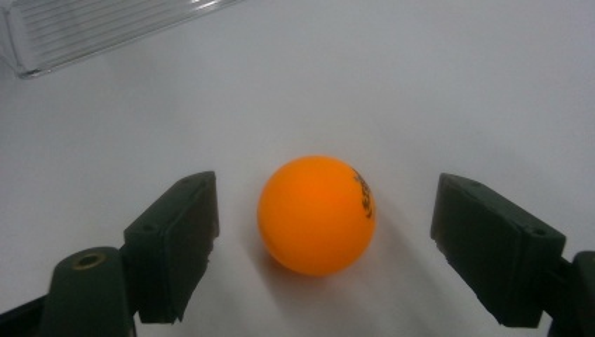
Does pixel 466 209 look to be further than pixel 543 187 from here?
No

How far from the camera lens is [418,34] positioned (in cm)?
19.4

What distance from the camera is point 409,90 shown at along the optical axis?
16.8cm

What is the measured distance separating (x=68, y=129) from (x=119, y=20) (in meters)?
0.095

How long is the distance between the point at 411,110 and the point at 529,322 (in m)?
0.115

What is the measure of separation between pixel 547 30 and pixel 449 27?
0.200 feet

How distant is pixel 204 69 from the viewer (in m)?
0.181

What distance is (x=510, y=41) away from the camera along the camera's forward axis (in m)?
0.188

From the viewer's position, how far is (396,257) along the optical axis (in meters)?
0.121

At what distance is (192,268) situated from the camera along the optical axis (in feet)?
0.245

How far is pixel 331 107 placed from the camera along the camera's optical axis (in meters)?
0.163

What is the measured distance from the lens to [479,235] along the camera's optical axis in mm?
75

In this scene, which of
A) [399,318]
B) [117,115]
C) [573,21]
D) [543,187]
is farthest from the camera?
[573,21]

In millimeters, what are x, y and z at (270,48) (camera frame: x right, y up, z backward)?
(-17, 75, -190)

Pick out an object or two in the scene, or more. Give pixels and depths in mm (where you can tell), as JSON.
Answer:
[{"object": "long clear plastic tray", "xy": [105, 24]}, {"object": "orange ball", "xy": [317, 214], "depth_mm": 93}]

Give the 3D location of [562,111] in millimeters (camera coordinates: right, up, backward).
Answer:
(138, 30, -158)

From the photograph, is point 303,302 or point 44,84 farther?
point 44,84

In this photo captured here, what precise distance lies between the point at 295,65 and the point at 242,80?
1.30 inches
